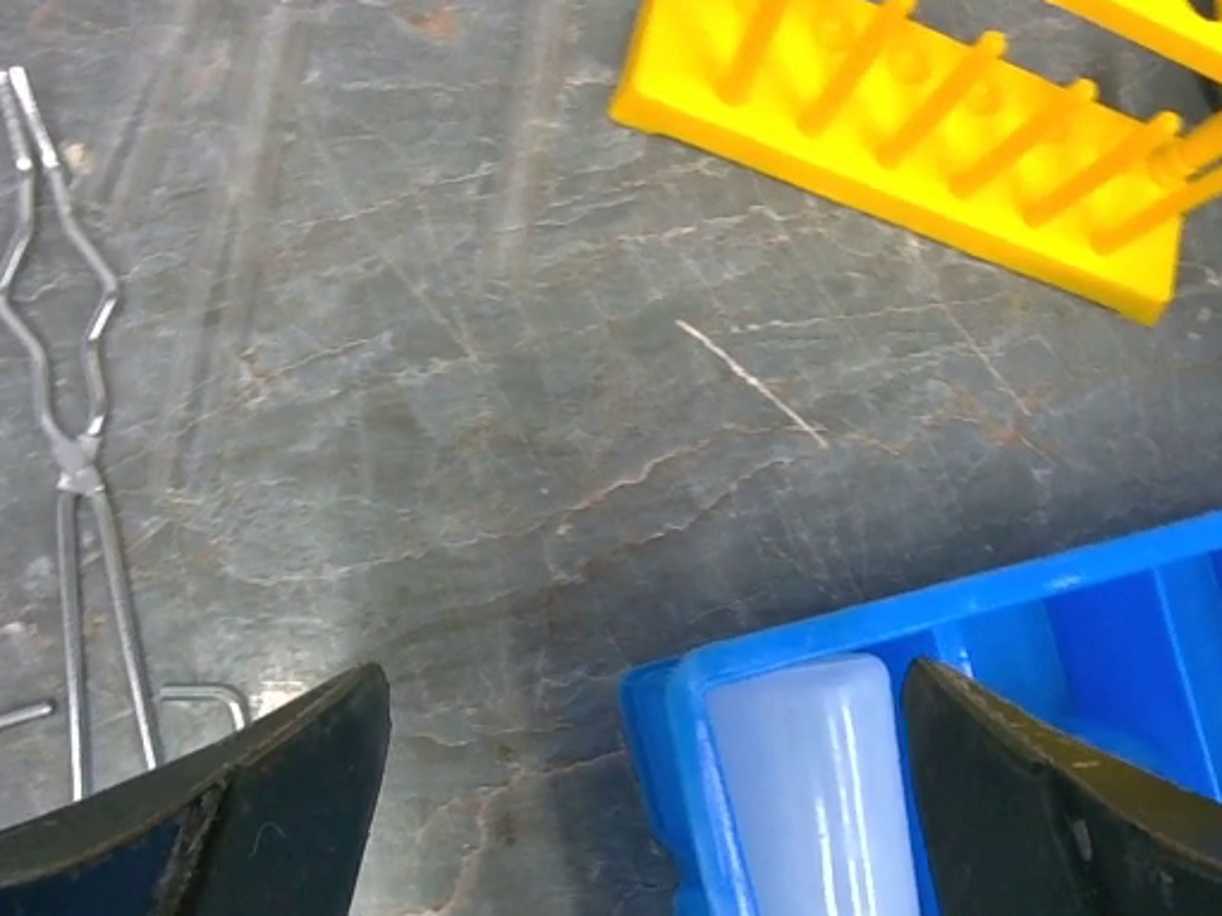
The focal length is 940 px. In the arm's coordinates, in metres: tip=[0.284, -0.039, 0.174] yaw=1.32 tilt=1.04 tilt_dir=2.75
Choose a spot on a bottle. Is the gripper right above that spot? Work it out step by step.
Bottle: at (809, 752)
Where the gripper would land: (534, 700)
Error right in the picture ≈ 0.072 m
Error up in the picture ≈ -0.016 m
Picture right, in the arm's axes = (cos(yaw), sin(yaw)) = (cos(1.32), sin(1.32)) = (0.248, 0.969)
Picture up, in the arm's axes = (-sin(yaw), cos(yaw)) = (-0.969, 0.248)
Move = error right · picture right + error up · picture up = 0.072 · (0.248, 0.969) + (-0.016) · (-0.969, 0.248) = (0.033, 0.066) m
Target = tip + move = (0.284, -0.039) + (0.033, 0.066) = (0.317, 0.027) m
Length of the move = √(0.033² + 0.066²) = 0.074 m
Lined up (within 0.02 m)? 0.074 ≥ 0.02, so no
